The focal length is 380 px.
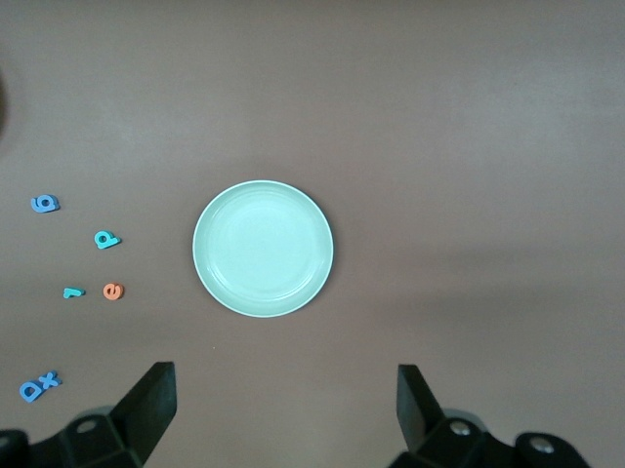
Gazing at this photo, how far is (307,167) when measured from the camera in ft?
1.786

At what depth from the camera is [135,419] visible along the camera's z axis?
11.6 centimetres

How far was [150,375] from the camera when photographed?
0.444ft

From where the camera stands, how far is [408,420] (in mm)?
131

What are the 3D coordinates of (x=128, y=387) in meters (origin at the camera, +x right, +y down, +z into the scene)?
(-0.296, 0.242, 0.595)

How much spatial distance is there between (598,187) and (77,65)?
766 millimetres

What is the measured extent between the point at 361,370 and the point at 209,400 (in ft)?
0.811

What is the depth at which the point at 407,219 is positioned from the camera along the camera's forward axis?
1.825 ft

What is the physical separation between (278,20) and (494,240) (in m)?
0.441

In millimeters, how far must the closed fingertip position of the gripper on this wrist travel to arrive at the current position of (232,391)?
487

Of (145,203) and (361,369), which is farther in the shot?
(361,369)

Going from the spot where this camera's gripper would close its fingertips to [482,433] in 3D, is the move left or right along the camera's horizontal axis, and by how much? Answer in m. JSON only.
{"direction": "right", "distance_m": 0.057}

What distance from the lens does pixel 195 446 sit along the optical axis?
611 mm

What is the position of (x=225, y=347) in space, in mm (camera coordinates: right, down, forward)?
(-140, 174, 585)

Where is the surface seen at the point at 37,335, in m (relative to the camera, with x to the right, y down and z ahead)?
(-0.432, 0.156, 0.582)

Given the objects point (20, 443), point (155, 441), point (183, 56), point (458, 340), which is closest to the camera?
point (20, 443)

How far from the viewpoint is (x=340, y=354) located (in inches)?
23.11

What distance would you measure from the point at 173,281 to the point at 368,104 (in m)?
0.387

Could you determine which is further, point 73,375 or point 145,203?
point 73,375

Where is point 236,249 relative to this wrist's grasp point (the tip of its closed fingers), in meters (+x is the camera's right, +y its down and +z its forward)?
(-0.104, -0.040, 0.392)

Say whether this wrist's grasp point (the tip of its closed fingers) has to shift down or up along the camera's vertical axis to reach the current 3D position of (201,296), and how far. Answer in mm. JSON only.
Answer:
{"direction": "down", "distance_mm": 34}

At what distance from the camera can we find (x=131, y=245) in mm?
561

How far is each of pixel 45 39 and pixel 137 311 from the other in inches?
15.95

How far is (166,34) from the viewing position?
517mm

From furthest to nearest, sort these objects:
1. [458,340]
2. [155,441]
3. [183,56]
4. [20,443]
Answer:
[458,340], [183,56], [155,441], [20,443]

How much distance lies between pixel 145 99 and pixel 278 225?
0.846 feet

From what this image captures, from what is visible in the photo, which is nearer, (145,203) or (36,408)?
(145,203)
